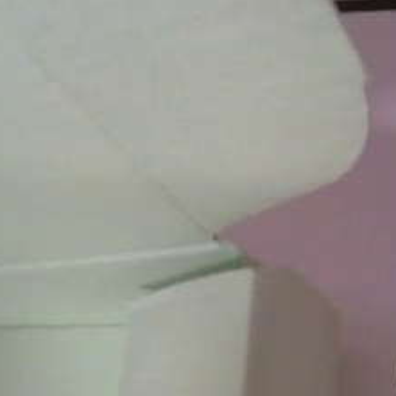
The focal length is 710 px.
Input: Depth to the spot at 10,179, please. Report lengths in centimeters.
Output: 10.7 centimeters
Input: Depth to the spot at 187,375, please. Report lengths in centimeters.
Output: 11.8 centimeters
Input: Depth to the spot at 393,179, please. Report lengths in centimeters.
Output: 16.5 centimeters
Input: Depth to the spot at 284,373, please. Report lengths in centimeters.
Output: 11.4 centimeters
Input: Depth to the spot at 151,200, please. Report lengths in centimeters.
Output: 10.7 centimeters
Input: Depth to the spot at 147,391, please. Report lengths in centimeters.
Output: 12.5 centimeters
